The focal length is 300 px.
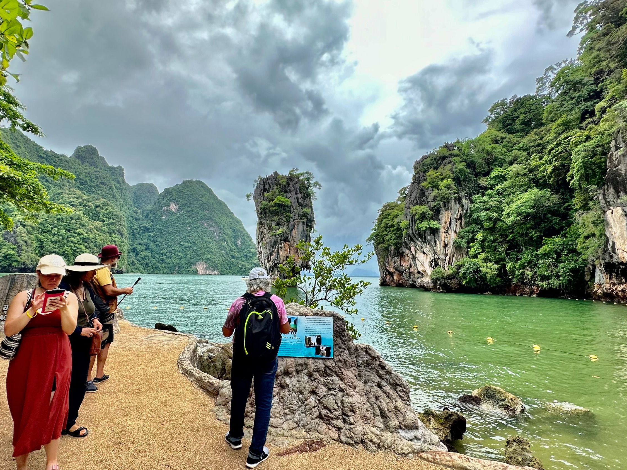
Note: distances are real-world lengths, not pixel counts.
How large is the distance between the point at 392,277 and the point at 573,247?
21482mm

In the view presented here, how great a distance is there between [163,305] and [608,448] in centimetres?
2014

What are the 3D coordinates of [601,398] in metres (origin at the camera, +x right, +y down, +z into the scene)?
(5.24, 2.99, 5.70)

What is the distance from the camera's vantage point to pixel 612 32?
2252 cm

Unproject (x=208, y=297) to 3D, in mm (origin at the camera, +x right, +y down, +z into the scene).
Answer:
(-9033, 5327, 24826)

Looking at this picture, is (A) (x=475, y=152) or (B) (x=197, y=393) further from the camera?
(A) (x=475, y=152)

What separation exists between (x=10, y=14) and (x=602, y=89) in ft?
115

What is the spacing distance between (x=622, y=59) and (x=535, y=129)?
33.4 feet

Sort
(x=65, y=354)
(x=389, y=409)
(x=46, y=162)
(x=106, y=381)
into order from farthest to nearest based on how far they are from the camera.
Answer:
(x=46, y=162) > (x=106, y=381) > (x=389, y=409) > (x=65, y=354)

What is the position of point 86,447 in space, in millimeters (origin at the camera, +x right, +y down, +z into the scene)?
(-1973, 1831, 2468)

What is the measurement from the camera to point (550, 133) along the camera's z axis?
88.9ft

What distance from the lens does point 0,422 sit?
2.73 metres

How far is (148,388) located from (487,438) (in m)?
4.88

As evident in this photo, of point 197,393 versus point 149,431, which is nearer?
point 149,431

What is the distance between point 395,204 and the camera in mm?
48150

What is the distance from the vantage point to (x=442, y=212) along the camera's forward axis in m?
33.0

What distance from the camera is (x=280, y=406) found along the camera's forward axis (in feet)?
10.6

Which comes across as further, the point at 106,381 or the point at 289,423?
the point at 106,381

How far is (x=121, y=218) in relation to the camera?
225 ft

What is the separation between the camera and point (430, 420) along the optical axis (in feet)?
14.1

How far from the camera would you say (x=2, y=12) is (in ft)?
4.32

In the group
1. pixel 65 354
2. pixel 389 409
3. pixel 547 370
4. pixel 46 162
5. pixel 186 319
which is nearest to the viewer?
pixel 65 354

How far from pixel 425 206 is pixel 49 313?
35465 mm
